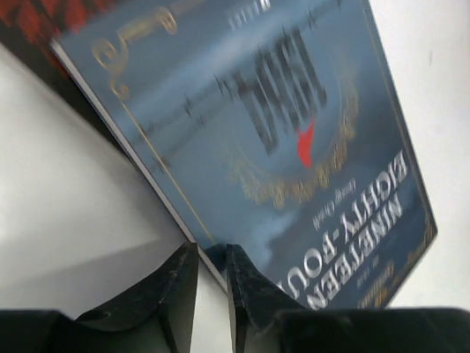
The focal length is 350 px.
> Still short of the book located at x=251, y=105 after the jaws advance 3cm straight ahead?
yes
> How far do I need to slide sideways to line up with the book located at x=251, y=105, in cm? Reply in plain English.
1.8cm right, roughly.
